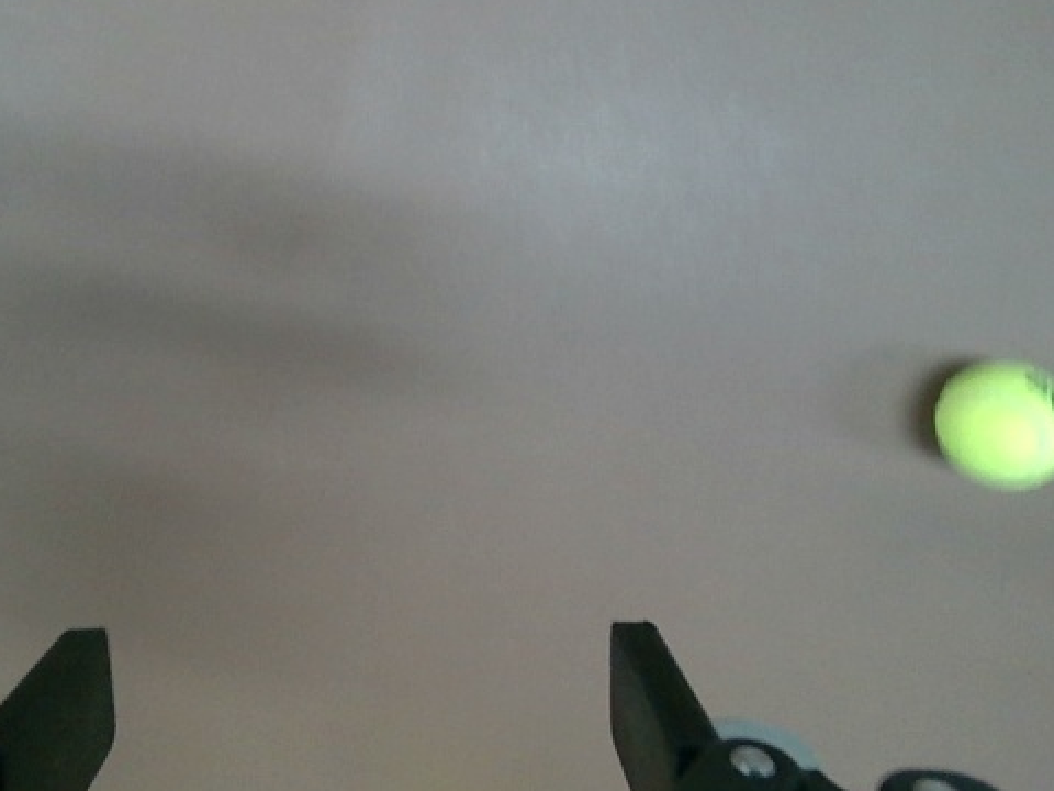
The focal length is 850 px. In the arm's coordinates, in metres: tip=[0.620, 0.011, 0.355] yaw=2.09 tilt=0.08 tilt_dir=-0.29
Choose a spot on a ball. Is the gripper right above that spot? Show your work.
Ball: pixel (1006, 416)
Where the gripper would land: (428, 324)
Gap right in the picture ≈ 0.311 m
Gap up in the picture ≈ -0.042 m
Picture right, in the arm's axes = (cos(yaw), sin(yaw)) = (cos(2.09), sin(2.09)) = (-0.496, 0.868)
Picture up, in the arm's axes = (-sin(yaw), cos(yaw)) = (-0.868, -0.496)
Move = gap right · picture right + gap up · picture up = 0.311 · (-0.496, 0.868) + (-0.042) · (-0.868, -0.496) = (-0.118, 0.291) m
Target = tip + move = (0.620, 0.011) + (-0.118, 0.291) = (0.502, 0.302) m
Length of the move = √((-0.118)² + 0.291²) = 0.314 m
Lined up (within 0.02 m)? 0.314 ≥ 0.02, so no
